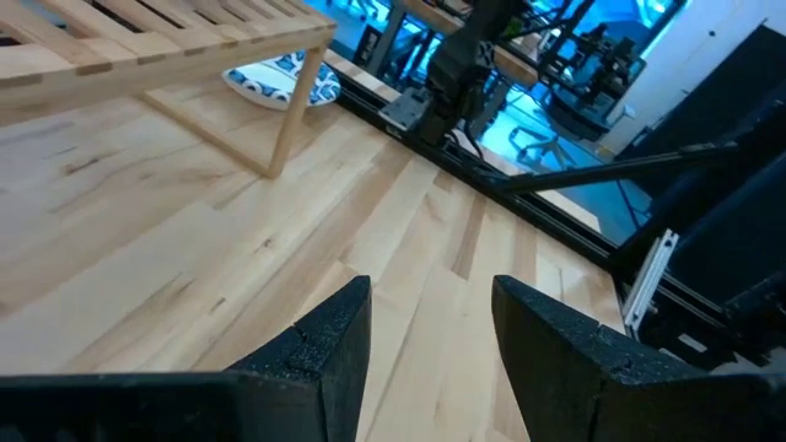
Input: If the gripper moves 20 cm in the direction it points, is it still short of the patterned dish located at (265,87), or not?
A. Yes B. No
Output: A
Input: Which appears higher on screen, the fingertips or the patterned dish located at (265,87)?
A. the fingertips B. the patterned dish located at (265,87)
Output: B
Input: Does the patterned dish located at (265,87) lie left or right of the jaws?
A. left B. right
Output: A
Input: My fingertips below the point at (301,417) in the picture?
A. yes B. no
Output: B
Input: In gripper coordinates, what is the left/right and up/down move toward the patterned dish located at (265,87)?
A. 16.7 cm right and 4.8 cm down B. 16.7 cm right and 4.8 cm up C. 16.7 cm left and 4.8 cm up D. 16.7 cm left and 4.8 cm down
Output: C
